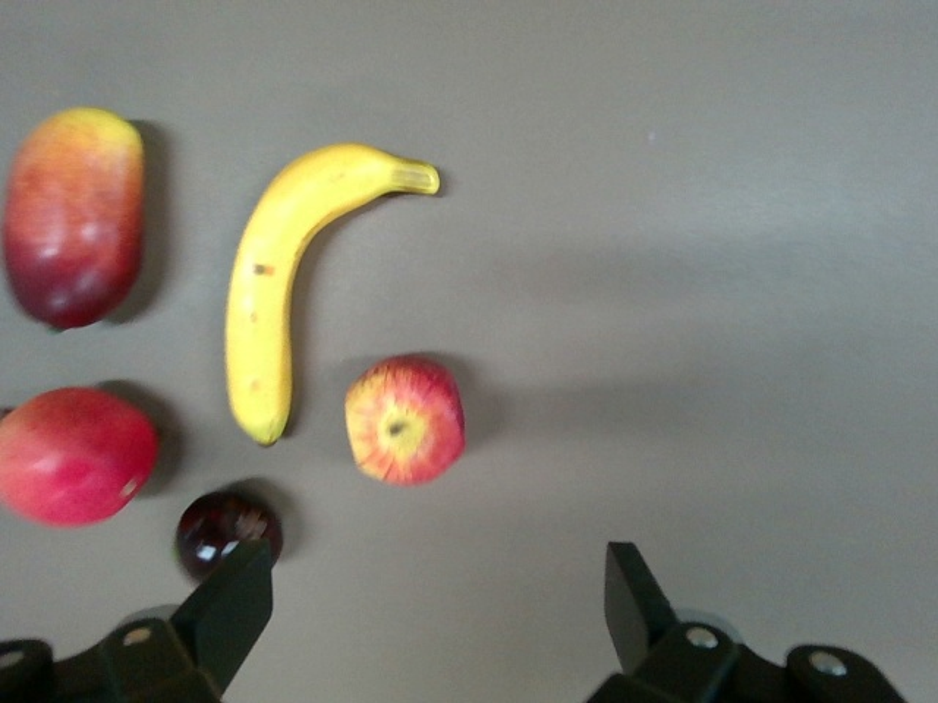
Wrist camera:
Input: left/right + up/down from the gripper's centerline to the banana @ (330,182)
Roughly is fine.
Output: 0.07 m to the left and 0.14 m up.
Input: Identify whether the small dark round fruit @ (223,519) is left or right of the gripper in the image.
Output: I'd say left.
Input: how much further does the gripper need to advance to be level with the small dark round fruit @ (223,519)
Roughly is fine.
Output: The small dark round fruit @ (223,519) is 0.16 m ahead.
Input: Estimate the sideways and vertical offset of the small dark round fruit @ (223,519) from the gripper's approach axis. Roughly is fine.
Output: Aligning the claw with the small dark round fruit @ (223,519) in the tool frame takes 0.13 m to the left and 0.04 m down.
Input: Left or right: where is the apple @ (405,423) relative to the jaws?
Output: Left, no doubt.
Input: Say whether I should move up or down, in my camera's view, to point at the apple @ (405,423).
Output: Up, in the camera frame.
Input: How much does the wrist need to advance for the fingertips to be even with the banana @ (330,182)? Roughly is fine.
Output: Estimated 0.15 m.
